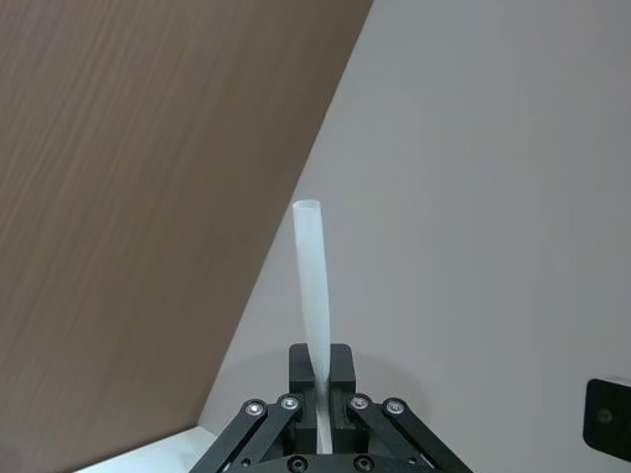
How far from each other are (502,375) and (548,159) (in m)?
0.30

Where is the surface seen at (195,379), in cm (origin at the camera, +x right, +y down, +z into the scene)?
(-19.0, 22.6, 75.6)

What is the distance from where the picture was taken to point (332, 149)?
803mm

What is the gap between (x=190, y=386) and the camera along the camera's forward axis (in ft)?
2.47

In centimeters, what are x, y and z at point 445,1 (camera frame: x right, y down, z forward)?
(20.0, -36.1, 76.5)

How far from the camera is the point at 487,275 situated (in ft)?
2.26

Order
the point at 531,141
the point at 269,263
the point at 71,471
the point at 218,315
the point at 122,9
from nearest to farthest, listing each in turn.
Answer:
the point at 122,9 → the point at 71,471 → the point at 531,141 → the point at 218,315 → the point at 269,263

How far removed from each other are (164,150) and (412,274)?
1.328 feet

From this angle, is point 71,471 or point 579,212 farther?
point 579,212

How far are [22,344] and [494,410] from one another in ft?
1.90

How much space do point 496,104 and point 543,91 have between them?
6.2 cm

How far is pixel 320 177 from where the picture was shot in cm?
80.4

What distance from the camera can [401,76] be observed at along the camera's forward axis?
0.78 m

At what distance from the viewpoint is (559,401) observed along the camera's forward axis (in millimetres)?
628

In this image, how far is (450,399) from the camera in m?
0.69

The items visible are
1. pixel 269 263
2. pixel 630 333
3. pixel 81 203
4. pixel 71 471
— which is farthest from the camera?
pixel 269 263

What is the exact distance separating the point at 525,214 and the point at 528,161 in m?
0.07

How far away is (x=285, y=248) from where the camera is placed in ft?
2.66

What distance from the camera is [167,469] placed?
2.085 ft

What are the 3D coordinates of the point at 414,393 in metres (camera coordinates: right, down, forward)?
(0.145, 0.230, 0.709)

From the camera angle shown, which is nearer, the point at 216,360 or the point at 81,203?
the point at 81,203

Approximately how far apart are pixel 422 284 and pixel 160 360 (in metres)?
0.39

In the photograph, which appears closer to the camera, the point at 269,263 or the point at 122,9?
the point at 122,9
